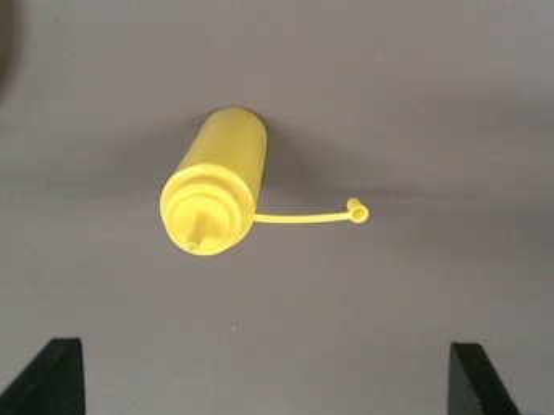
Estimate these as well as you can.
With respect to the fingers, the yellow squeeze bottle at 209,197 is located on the left.
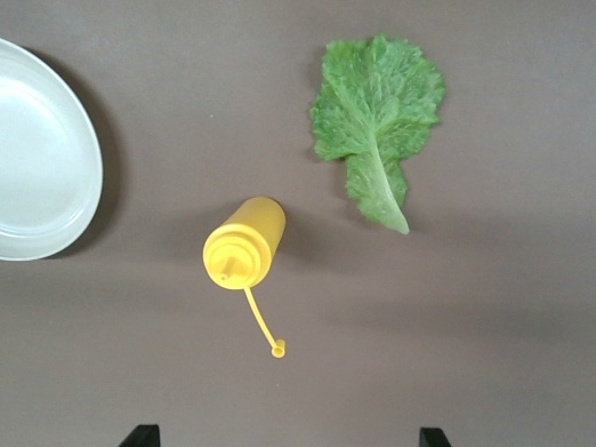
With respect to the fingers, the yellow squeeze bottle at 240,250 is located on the left.
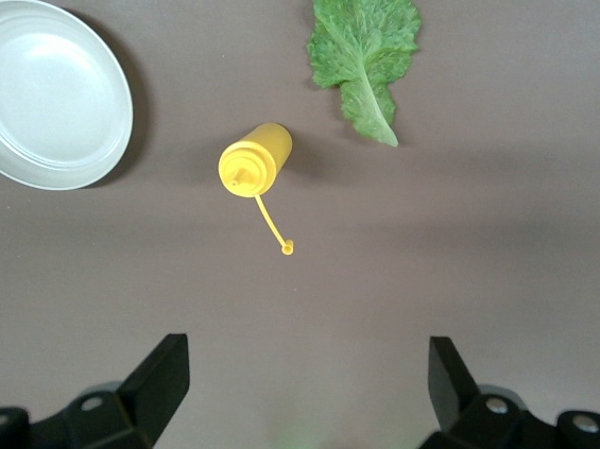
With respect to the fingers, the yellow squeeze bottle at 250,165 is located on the left.
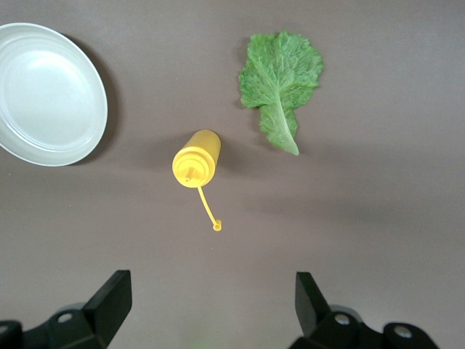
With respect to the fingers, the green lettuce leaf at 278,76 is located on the right.
